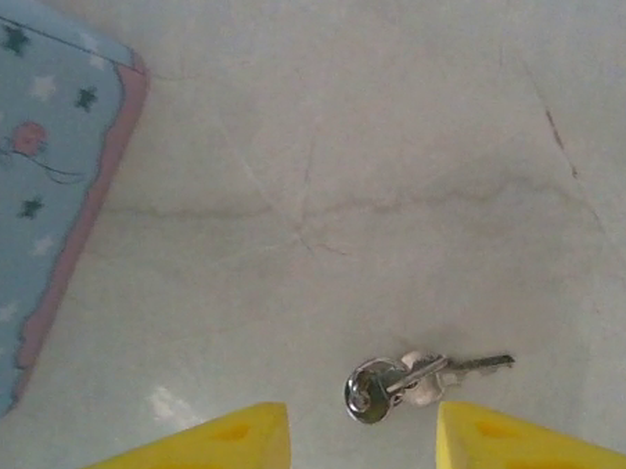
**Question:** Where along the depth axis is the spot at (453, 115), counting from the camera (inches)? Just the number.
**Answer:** 5.2

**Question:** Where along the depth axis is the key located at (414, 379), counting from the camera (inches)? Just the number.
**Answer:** 5.5

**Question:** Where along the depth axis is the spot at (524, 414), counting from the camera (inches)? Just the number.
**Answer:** 5.2

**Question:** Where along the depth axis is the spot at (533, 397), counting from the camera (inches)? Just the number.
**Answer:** 5.2

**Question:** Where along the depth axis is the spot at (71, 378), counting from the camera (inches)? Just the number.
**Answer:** 6.7

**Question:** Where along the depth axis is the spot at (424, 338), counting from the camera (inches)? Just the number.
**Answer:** 5.4

